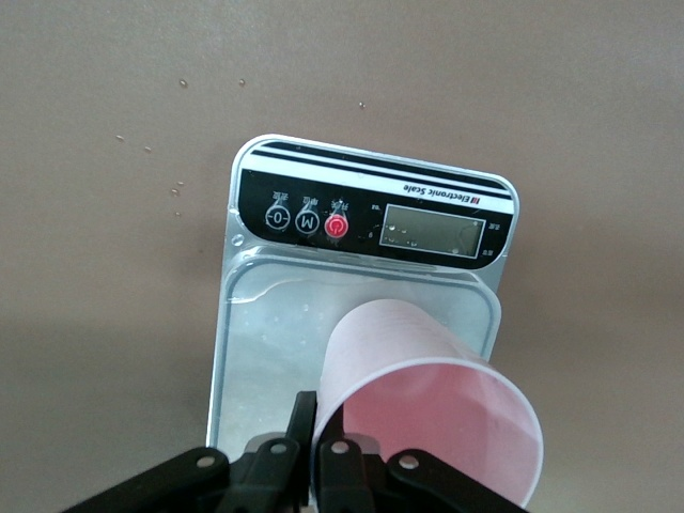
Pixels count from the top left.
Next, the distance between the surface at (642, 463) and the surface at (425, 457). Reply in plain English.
That's roughly 11.9 inches.

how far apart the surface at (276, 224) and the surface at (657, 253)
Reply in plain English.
Just about 9.4 inches.

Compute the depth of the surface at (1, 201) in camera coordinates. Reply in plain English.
That's 8.1 inches.

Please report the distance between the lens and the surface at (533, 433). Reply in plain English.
5.3 inches, roughly.

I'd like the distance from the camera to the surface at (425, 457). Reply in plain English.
Roughly 4.4 inches from the viewpoint.

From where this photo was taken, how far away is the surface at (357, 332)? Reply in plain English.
That's 6.7 inches.

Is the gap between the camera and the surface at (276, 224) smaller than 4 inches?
nope

